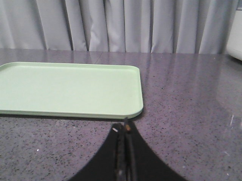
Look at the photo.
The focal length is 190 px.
### Not the pixel distance, the real one: how far is the table at (188, 94) from the tray at (71, 113)? A rough figure will do.
about 24 centimetres

### Judging from the image, how far is the spot at pixel (103, 65) from the spot at pixel (15, 101)? A rough figure will do.
about 25 centimetres

### Quick check: how far is the spot at pixel (205, 156) from the spot at pixel (82, 81)? A rough figure will do.
about 31 centimetres

### Which one's nearer, the tray at (71, 113) or the spot at pixel (59, 77)?
the tray at (71, 113)

### quick check: the spot at pixel (98, 40) or the spot at pixel (82, 81) closer to cam?
the spot at pixel (82, 81)

### I want the one farther from the camera, the spot at pixel (15, 101) or the spot at pixel (103, 65).
the spot at pixel (103, 65)

### how far away is the table at (188, 94) from the camera in this shot
A rough figure will do.
about 39 centimetres

